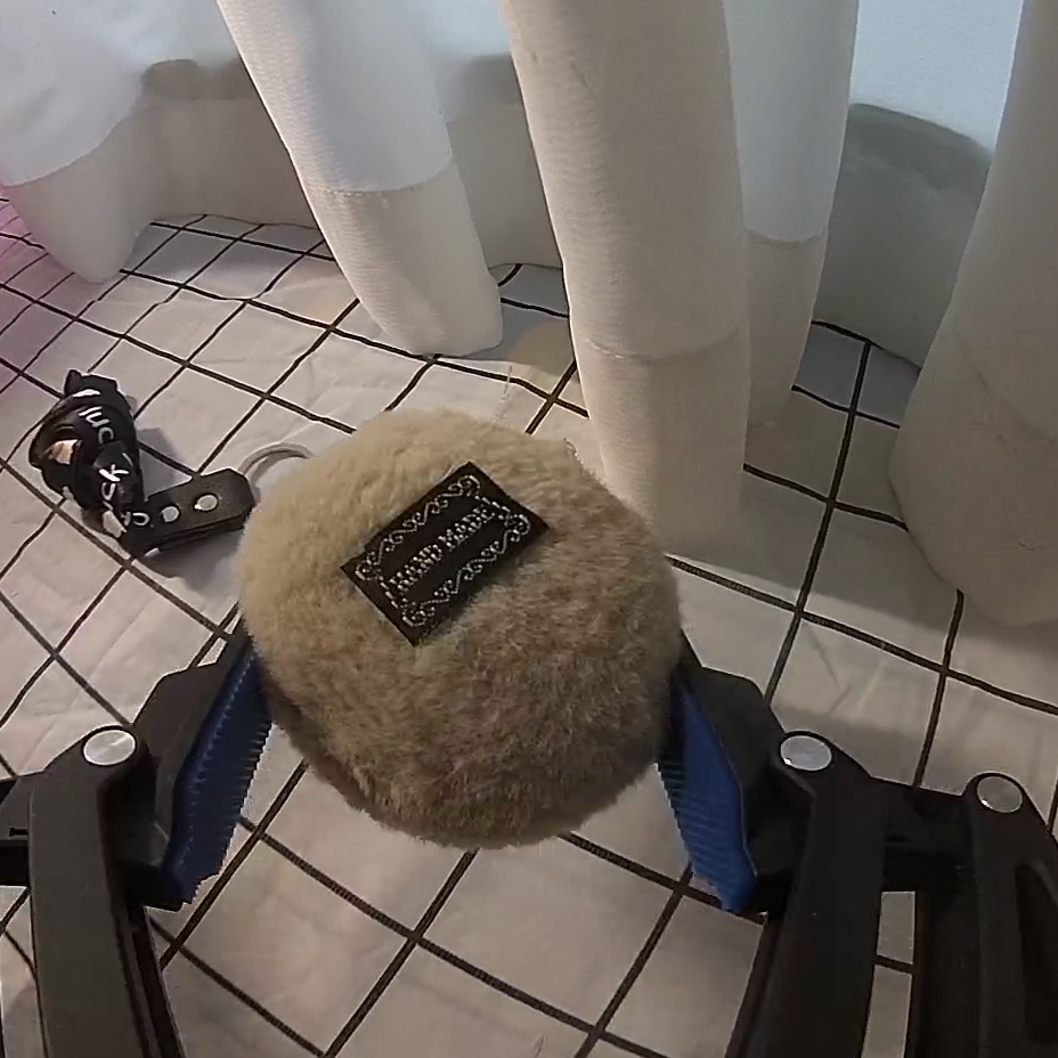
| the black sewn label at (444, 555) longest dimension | 2.4 cm |
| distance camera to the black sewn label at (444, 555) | 9.6 cm |
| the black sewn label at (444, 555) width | 1.6 cm |
